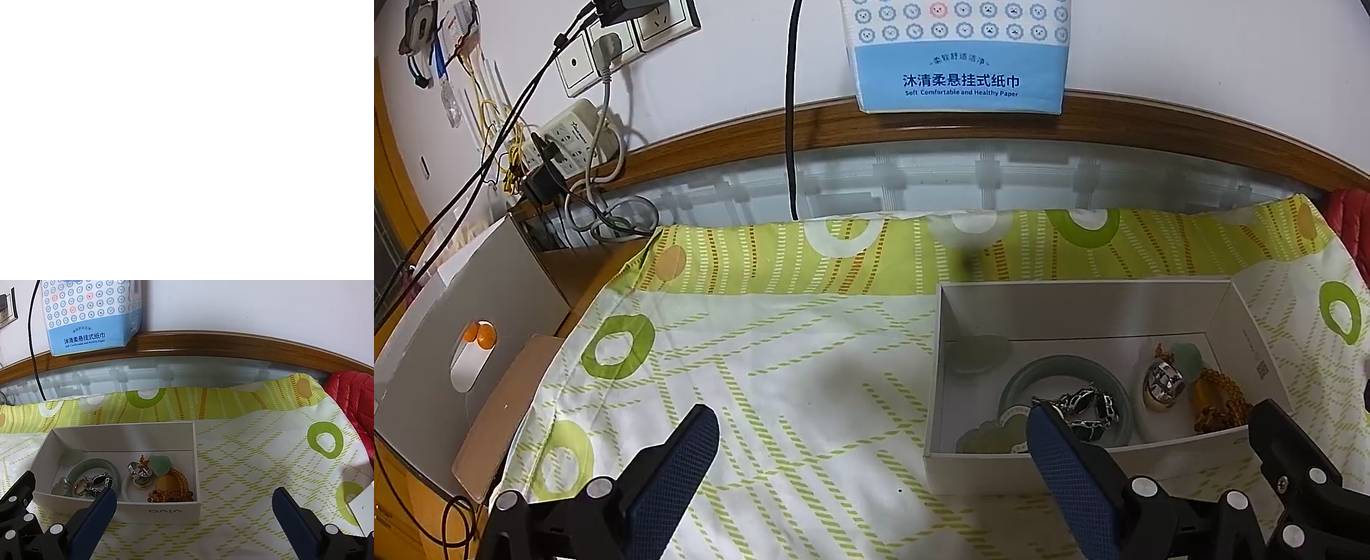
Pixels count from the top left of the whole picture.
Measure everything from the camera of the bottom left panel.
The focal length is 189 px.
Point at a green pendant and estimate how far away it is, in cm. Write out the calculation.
Position in the image: (162, 464)
Edges: (151, 455), (167, 472)
Span in the image = √((167 − 151)² + (472 − 455)²) = 23 px
True span ≈ 2.5 cm
Depth = focal length × true span / span in the image = 189 × 2.5 / 23 = 20.5 cm
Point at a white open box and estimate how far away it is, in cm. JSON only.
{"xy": [162, 511], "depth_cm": 14.3}
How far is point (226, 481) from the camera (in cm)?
19.9
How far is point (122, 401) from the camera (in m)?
0.282
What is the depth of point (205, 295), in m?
0.248
